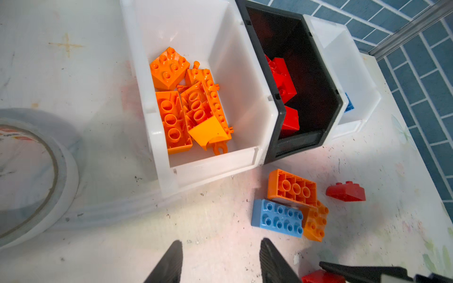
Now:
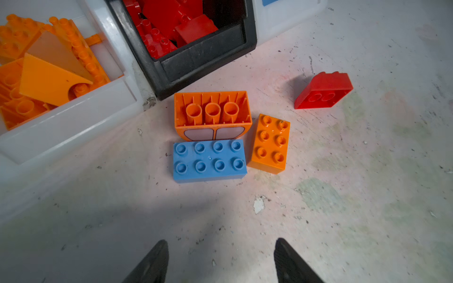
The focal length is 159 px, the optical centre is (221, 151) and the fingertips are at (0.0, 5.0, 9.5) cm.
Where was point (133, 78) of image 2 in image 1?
[262, 151]
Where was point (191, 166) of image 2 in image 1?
[273, 222]
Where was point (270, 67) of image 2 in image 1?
[316, 157]
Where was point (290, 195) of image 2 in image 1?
[315, 258]
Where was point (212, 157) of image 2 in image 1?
[284, 219]
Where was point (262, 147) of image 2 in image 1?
[313, 222]
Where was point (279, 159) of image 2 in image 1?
[320, 233]
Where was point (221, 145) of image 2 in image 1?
[292, 213]
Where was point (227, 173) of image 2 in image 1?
[292, 234]
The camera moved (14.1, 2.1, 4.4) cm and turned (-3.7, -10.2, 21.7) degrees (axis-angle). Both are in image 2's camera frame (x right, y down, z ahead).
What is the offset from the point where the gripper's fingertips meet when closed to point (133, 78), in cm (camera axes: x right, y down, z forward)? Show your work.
Same point in image 1: (262, 151)
Lens distortion: small
Corrected for the turn = (262, 151) rotated by (3.7, 10.2, -21.7) degrees = (288, 119)
Parallax in x = 288 − 133 = 155 px
Pixels from centre = 288 − 221 = 67 px
Depth = (focal length × move right − pixels from centre × move ahead) ÷ parallax = (159 × 14.1 − 67 × 4.4) ÷ 155 = (2241.9 − 294.8) ÷ 155 = 1947.1 ÷ 155 = 12.6 cm
Right of the camera ≈ -7.0 cm
Down from the camera ≈ -5.4 cm
From the fingertips = (right, down, depth) − fingertips = (-7.0, -5.4, 12.6) − (0.0, 5.0, 9.5) = (-7.0, -10.4, 3.1) cm
Between the fingers? no
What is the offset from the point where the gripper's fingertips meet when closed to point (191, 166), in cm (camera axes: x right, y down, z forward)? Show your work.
Same point in image 1: (273, 222)
Lens distortion: small
Corrected for the turn = (273, 222) rotated by (3.7, 10.2, -21.7) degrees = (327, 185)
Parallax in x = 327 − 191 = 136 px
Pixels from centre = 327 − 221 = 106 px
Depth = (focal length × move right − pixels from centre × move ahead) ÷ parallax = (159 × 14.1 − 106 × 4.4) ÷ 136 = (2241.9 − 466.4) ÷ 136 = 1775.5 ÷ 136 = 13.1 cm
Right of the camera = (x − centre x) × depth ÷ focal length = (191 − 221) × 13.1 ÷ 159 = -2.5 cm
Down from the camera = (y − centre y) × depth ÷ focal length = (166 − 151) × 13.1 ÷ 159 = 1.2 cm
From the fingertips = (right, down, depth) − fingertips = (-2.5, 1.2, 13.1) − (0.0, 5.0, 9.5) = (-2.5, -3.8, 3.6) cm
Between the fingers? no
